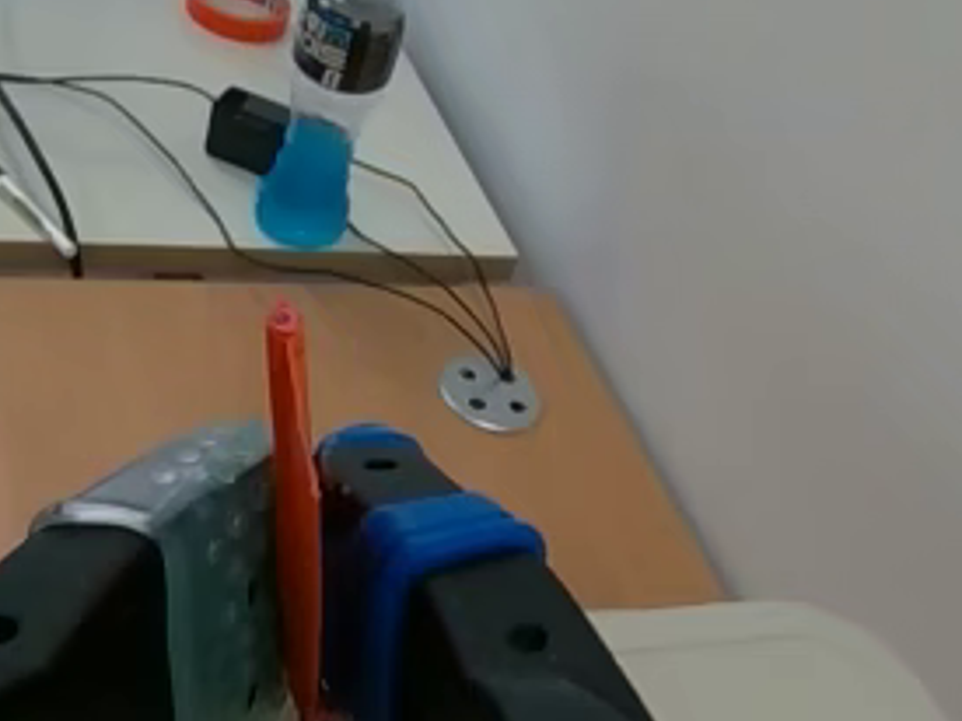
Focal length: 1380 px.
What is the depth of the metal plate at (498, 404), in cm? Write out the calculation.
True size ≈ 7.2 cm
Opposite edges: (441, 377), (539, 415)
Size in pixels = √((539 - 441)² + (415 - 377)²) = 105 px
Distance = focal length · true size / size in pixels = 1380 · 7.2 / 105 = 94.6 cm
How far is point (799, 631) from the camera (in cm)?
55.4
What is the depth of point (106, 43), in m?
1.11
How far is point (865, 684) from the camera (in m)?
0.54
